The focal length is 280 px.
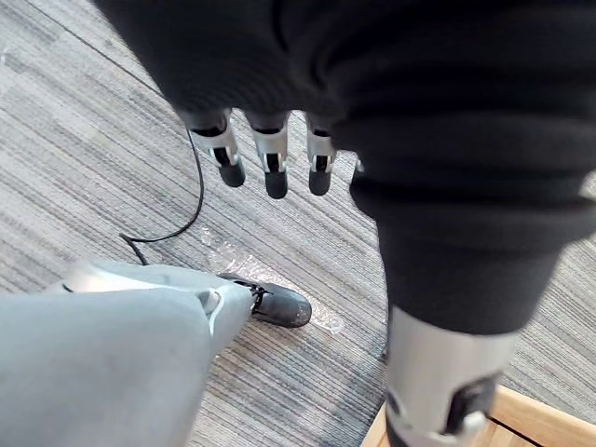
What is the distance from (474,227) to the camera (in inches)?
1.93

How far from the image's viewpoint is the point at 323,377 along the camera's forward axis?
53.2cm

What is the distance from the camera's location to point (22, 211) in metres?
0.474

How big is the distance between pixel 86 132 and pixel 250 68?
1.928 ft

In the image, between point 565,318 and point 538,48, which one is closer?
point 538,48

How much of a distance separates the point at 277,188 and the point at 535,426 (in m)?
0.326

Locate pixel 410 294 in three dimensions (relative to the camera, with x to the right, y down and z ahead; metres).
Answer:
(0.024, 0.014, 0.064)

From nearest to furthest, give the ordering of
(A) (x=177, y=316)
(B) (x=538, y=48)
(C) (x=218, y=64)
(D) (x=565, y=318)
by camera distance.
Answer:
(B) (x=538, y=48)
(C) (x=218, y=64)
(A) (x=177, y=316)
(D) (x=565, y=318)

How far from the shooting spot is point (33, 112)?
1.608ft

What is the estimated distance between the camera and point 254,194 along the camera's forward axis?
54.0 cm

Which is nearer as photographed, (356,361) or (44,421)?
(44,421)

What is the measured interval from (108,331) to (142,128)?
0.512 m

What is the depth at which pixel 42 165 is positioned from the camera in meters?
0.485

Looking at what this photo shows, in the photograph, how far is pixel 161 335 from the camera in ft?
0.466

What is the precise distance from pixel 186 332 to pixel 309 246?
0.396 meters

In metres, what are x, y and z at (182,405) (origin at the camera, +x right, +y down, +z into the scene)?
(-0.062, 0.086, 0.142)

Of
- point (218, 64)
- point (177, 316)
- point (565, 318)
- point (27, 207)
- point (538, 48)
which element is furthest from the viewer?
point (565, 318)

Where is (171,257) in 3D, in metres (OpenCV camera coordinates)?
(-0.240, 0.044, 0.508)

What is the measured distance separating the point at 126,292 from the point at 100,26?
24.62 inches

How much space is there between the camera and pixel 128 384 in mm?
114

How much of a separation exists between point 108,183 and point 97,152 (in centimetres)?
6.0

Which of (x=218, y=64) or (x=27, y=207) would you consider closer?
(x=218, y=64)

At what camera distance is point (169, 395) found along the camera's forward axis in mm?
134
